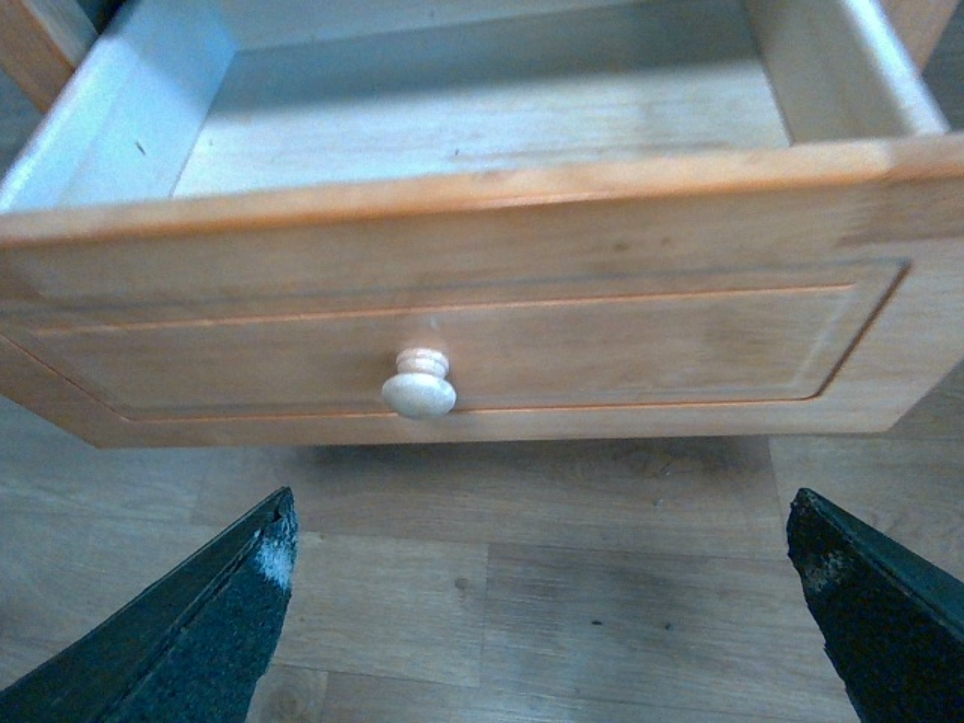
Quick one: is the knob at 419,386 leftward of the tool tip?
yes
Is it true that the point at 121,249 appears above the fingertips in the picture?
yes
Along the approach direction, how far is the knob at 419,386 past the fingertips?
approx. 9.0 centimeters
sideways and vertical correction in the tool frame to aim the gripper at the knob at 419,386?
left 2.9 centimeters, then down 3.2 centimeters
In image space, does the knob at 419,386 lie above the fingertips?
yes
